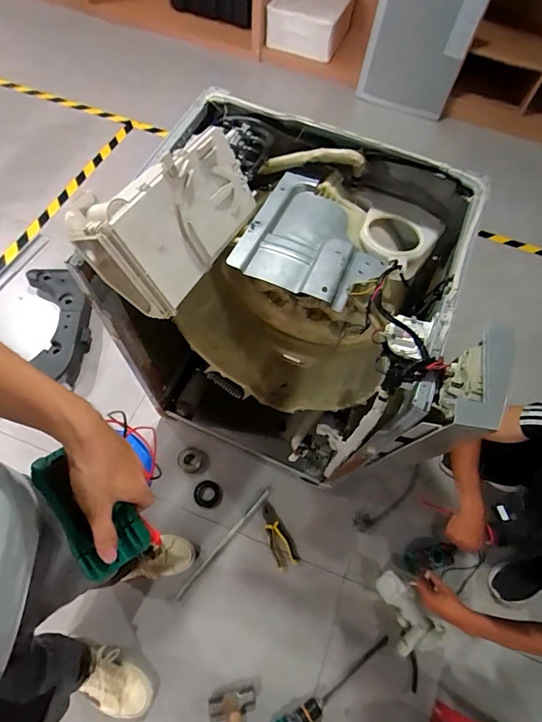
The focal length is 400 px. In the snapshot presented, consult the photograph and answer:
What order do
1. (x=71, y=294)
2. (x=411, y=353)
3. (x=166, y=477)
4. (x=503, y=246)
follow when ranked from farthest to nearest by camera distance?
(x=503, y=246), (x=71, y=294), (x=166, y=477), (x=411, y=353)

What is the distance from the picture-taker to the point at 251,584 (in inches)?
43.40

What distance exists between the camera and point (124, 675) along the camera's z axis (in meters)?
0.954

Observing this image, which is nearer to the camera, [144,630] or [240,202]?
[240,202]

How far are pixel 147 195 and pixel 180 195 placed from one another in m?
0.053

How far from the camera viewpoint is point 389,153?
750 mm

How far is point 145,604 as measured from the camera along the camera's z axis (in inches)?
41.65

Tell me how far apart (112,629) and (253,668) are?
36.5cm

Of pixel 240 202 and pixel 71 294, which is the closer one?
pixel 240 202

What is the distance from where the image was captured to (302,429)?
1.277 m

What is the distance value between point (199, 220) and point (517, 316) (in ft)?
4.808

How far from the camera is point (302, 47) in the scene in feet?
6.475

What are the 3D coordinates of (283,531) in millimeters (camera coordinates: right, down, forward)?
(37, 497, 1173)

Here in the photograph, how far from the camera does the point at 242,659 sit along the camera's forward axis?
1.020 m

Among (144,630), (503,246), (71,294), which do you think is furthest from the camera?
(503,246)

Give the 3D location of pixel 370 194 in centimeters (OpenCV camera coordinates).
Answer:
(21.3, -35.6, 85.8)

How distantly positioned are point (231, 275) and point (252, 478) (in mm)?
611

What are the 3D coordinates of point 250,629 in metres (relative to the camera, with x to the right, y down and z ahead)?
(-0.053, 0.707, 1.059)

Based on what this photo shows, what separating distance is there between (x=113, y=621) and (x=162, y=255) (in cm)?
93.6

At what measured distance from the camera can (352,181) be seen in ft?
2.762

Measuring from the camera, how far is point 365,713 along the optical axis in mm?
1006

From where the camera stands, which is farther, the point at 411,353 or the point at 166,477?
the point at 166,477

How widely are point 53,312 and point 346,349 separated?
1104 millimetres
